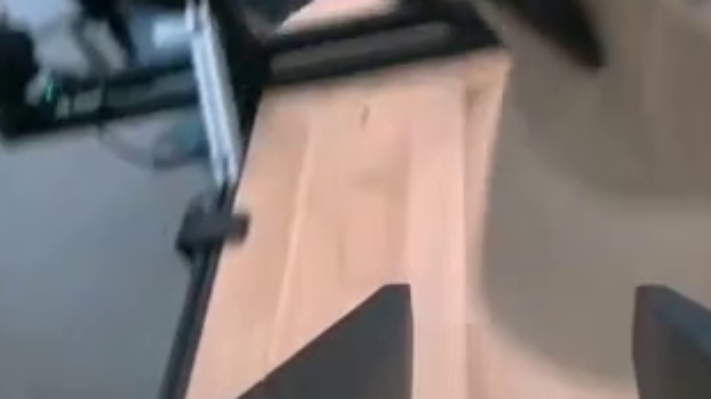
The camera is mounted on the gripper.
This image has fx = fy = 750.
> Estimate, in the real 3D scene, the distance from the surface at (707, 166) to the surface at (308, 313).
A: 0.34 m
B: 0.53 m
A
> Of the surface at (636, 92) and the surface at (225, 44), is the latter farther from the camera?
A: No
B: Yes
B
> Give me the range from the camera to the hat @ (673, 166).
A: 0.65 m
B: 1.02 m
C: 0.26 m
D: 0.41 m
C
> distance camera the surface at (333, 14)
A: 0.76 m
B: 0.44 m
A
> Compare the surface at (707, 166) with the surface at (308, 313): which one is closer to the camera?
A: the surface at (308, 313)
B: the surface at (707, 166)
B
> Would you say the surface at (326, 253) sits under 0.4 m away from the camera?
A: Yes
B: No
B
